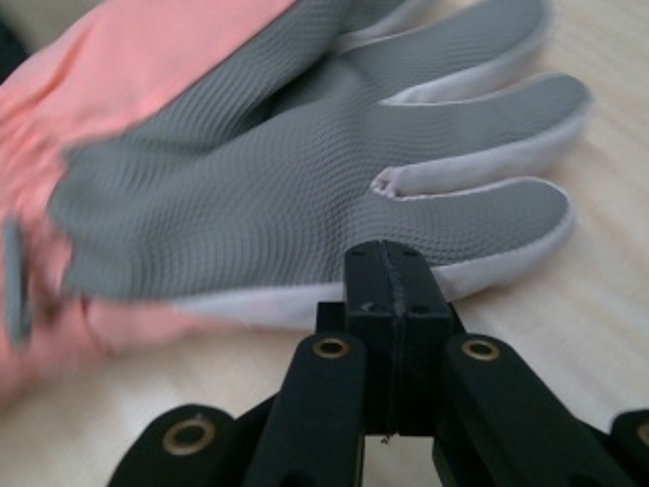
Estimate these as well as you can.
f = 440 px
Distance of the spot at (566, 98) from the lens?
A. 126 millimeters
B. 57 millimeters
A
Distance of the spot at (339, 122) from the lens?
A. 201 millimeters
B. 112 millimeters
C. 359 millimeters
B
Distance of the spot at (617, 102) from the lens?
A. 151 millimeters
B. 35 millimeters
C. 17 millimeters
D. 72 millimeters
A
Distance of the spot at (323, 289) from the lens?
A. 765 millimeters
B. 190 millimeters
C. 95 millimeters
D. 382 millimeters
C
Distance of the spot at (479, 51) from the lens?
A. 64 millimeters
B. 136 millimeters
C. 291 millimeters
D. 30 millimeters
B
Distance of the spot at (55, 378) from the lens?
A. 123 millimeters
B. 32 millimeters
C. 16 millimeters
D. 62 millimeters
A
